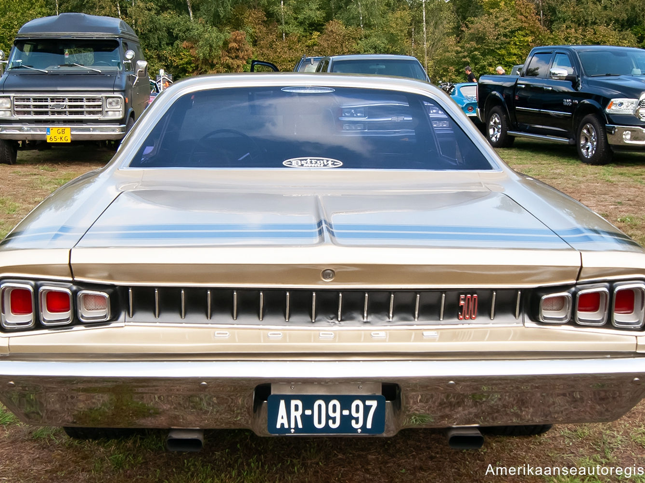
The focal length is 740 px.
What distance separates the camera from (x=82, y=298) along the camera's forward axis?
2163 millimetres

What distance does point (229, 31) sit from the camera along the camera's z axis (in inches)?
1827

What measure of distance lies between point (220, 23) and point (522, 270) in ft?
161

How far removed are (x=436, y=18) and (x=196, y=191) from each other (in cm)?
5206

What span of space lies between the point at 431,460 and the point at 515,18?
45988mm

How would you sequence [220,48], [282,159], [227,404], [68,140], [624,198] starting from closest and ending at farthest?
1. [227,404]
2. [282,159]
3. [624,198]
4. [68,140]
5. [220,48]

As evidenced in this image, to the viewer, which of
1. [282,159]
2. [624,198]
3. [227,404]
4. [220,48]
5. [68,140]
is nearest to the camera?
[227,404]

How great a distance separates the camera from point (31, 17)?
42.4 meters

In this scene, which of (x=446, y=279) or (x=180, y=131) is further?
(x=180, y=131)

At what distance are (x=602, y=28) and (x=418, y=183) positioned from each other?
1702 inches

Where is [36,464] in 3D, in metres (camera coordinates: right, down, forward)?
(-1.09, 0.86, 2.83)

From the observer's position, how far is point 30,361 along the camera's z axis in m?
2.15

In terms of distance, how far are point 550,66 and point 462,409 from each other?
11478 mm

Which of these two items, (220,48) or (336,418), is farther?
(220,48)

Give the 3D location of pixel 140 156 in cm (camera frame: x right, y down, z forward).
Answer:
(-80, -37, 326)

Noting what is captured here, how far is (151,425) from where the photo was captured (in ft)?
7.17

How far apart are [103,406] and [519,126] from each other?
12325 millimetres

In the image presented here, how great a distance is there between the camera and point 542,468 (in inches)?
112

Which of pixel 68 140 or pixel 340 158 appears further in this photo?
pixel 68 140

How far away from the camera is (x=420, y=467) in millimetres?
2818

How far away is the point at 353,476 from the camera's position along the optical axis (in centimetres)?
276

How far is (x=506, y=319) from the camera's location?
2242mm

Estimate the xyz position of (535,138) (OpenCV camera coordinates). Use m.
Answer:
(3.74, -1.82, 13.00)
